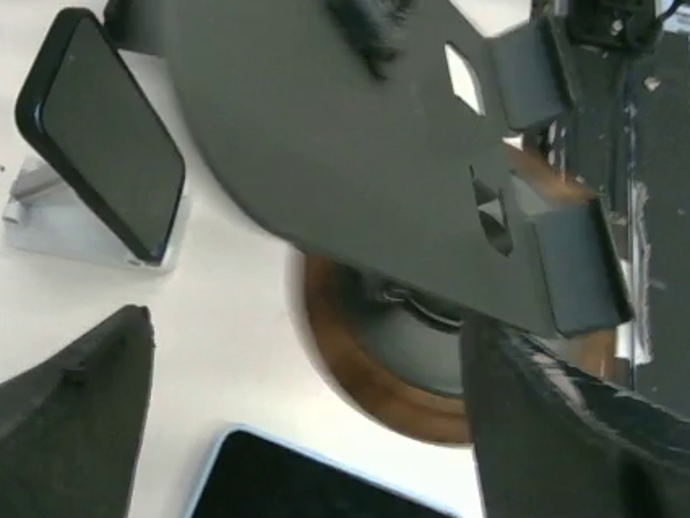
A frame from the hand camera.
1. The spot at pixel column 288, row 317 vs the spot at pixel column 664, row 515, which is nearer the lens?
The spot at pixel column 664, row 515
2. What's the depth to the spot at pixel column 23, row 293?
42.5 cm
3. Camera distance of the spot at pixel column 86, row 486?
10.2 cm
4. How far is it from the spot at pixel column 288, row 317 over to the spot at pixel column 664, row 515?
38.1 cm
